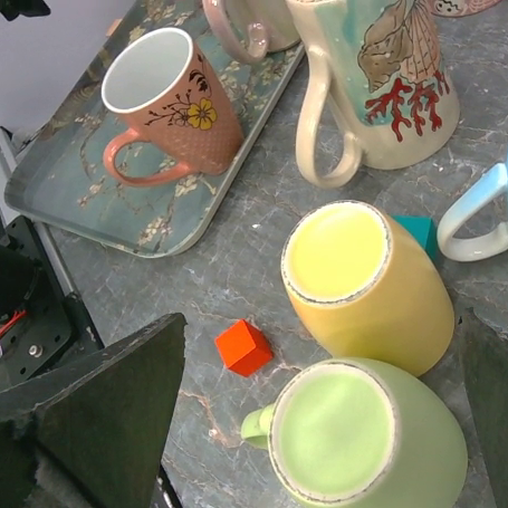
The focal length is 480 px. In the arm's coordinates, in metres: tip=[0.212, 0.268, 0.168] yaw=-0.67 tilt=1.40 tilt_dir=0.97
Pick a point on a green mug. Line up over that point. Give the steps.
Green mug: at (358, 433)
Going straight down, the gripper lands at: (373, 373)
Offset right in the picture: about -0.007 m
Offset up in the picture: about -0.023 m
Picture right, in the arm's axes = (cos(yaw), sin(yaw)) = (cos(-0.67), sin(-0.67)) = (0.784, -0.621)
Picture up, in the arm's axes = (-sin(yaw), cos(yaw)) = (0.621, 0.784)
Move = offset right * picture right + offset up * picture up = -0.007 * (0.784, -0.621) + (-0.023) * (0.621, 0.784) = (-0.020, -0.014) m
Goal = tip + move = (0.212, 0.268) + (-0.020, -0.014) = (0.192, 0.254) m
Distance to move = sqrt((-0.020)^2 + (-0.014)^2) = 0.024 m
Lined up to begin with (within 0.02 m)? 0.024 >= 0.02, so no
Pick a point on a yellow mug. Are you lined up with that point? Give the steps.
Yellow mug: at (368, 299)
Going straight down, the gripper lands at: (373, 373)
Offset right in the picture: about -0.002 m
Offset up in the picture: about 0.034 m
Picture right, in the arm's axes = (cos(yaw), sin(yaw)) = (cos(-0.67), sin(-0.67)) = (0.784, -0.621)
Picture up, in the arm's axes = (-sin(yaw), cos(yaw)) = (0.621, 0.784)
Move = offset right * picture right + offset up * picture up = -0.002 * (0.784, -0.621) + 0.034 * (0.621, 0.784) = (0.020, 0.028) m
Goal = tip + move = (0.212, 0.268) + (0.020, 0.028) = (0.232, 0.296) m
Distance to move = sqrt(0.020^2 + 0.028^2) = 0.034 m
Lined up (within 0.02 m)? 0.034 >= 0.02, so no
